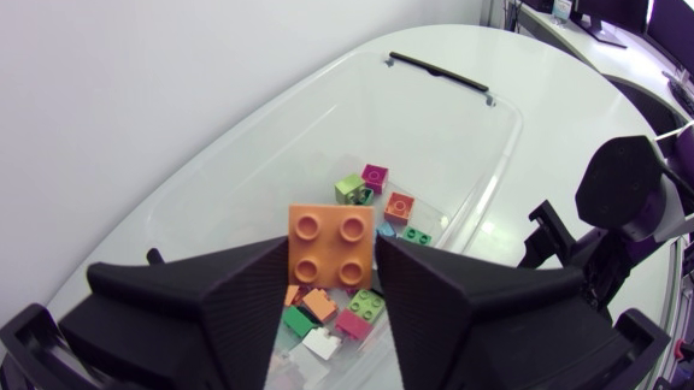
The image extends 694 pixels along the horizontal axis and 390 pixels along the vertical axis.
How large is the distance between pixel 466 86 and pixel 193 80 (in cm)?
41.8

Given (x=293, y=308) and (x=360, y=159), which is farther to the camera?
(x=360, y=159)

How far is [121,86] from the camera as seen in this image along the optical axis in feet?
0.934

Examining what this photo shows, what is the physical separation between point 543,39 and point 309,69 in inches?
42.70

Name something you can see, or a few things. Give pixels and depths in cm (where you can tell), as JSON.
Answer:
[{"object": "orange brick", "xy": [330, 230], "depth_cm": 9.8}, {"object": "container", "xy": [494, 153]}]

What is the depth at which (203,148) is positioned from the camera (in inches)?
18.61

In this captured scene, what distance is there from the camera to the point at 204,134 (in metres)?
0.458

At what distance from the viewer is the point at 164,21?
0.280m

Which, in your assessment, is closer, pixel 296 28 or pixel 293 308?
pixel 293 308

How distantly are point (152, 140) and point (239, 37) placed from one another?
0.784 feet

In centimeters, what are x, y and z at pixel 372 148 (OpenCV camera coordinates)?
(3.4, -6.1, 35.6)

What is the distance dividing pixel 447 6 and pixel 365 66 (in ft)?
2.986

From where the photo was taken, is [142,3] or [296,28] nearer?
[142,3]

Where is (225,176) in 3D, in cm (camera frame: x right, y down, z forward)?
(-10.0, -1.4, 21.1)

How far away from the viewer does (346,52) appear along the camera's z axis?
619 mm

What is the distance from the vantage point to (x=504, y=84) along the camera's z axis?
48.9cm

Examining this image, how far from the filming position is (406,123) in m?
0.294

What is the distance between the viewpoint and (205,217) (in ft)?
0.693
